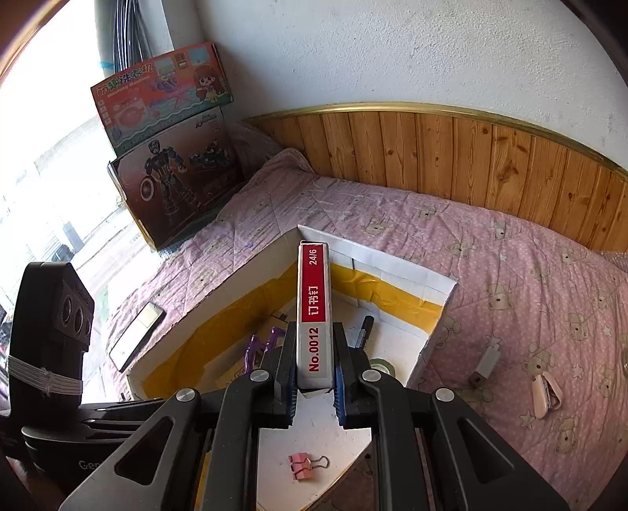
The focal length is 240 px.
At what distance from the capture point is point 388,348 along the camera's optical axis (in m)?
0.292

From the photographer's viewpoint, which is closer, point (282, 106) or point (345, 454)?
point (345, 454)

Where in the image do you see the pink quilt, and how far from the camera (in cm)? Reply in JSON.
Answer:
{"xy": [510, 283], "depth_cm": 30.5}

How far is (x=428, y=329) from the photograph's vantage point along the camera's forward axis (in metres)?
0.269

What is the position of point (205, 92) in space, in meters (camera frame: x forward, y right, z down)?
(0.631, -0.384, -0.615)

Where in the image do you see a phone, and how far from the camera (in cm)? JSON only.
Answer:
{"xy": [137, 336], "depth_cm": 39.6}

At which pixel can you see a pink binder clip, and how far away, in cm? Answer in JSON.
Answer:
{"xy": [302, 466], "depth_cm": 19.0}

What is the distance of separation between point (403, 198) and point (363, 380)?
0.554 meters

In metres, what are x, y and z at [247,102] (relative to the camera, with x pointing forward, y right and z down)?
(0.707, -0.240, -0.594)

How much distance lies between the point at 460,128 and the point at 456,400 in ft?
1.773

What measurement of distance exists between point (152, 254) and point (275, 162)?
495 millimetres

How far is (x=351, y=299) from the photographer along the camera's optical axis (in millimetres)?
352

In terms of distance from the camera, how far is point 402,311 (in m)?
0.286

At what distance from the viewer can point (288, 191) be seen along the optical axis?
689 millimetres

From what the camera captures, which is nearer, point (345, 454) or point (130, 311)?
point (345, 454)

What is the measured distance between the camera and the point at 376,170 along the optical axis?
60.6 cm

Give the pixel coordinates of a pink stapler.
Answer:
(546, 389)

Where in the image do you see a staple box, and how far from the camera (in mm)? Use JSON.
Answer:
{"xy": [314, 307], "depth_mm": 103}

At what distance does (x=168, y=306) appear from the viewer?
1.469 ft

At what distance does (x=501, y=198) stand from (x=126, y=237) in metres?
4.293

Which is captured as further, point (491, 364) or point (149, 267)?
point (149, 267)

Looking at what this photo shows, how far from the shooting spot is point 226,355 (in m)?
0.308
